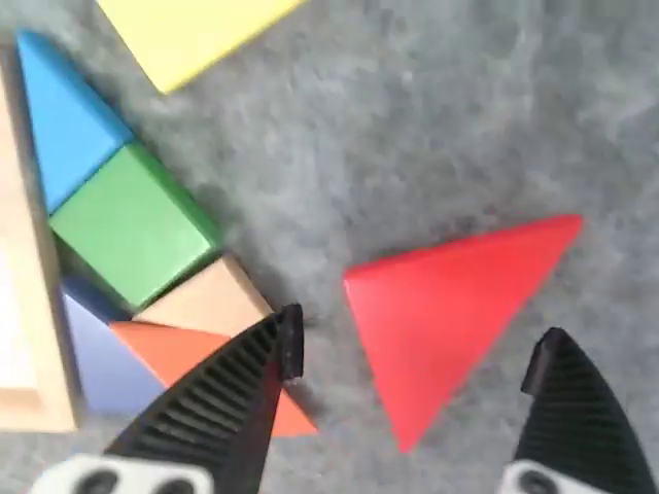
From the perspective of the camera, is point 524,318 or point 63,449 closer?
point 524,318

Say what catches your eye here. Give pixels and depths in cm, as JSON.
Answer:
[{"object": "large red triangle", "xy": [454, 304], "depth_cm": 14.0}]

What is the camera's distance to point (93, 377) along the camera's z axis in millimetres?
150

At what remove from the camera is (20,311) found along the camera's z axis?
0.468 ft

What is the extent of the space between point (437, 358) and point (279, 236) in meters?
0.062

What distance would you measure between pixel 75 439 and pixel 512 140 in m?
0.181

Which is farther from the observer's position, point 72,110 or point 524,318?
point 524,318

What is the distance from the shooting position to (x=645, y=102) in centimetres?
12.2

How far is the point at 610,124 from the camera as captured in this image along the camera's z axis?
0.125 meters

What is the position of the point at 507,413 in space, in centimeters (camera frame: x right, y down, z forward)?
(6.3, 5.9, 16.1)

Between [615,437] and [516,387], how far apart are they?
7.8 cm

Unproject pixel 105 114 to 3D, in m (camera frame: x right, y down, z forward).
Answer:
(-0.057, -0.033, 0.123)

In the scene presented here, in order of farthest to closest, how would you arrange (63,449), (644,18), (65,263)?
(63,449) > (65,263) > (644,18)

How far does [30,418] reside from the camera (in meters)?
0.157

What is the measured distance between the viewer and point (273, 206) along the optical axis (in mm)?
138

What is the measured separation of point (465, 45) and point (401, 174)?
3.6 centimetres

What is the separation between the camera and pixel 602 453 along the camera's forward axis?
7.9 centimetres

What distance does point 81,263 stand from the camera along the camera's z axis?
145 mm
